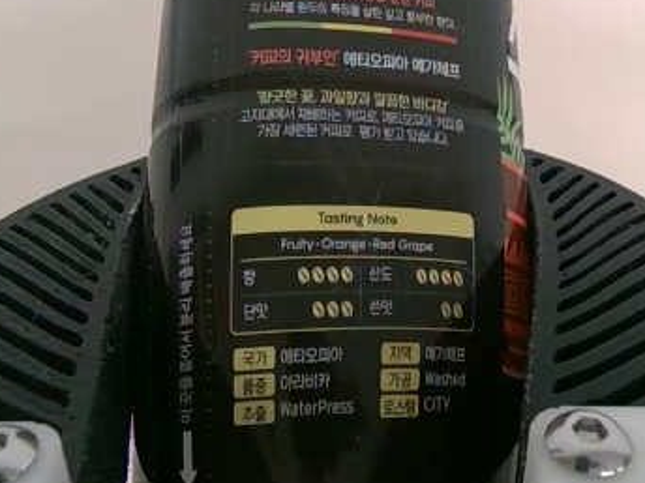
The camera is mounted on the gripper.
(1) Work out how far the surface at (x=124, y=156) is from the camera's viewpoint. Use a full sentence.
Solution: The range from the camera to the surface at (x=124, y=156) is 0.28m.
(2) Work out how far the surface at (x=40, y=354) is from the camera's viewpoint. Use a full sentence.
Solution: The range from the camera to the surface at (x=40, y=354) is 0.09m.
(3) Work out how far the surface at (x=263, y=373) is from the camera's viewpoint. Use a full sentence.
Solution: The range from the camera to the surface at (x=263, y=373) is 0.09m.
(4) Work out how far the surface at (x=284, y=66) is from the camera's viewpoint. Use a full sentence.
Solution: The range from the camera to the surface at (x=284, y=66) is 0.09m.
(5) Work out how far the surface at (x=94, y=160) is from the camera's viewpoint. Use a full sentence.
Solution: The range from the camera to the surface at (x=94, y=160) is 0.27m.
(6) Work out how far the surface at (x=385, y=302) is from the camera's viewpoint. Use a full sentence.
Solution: The range from the camera to the surface at (x=385, y=302) is 0.09m.
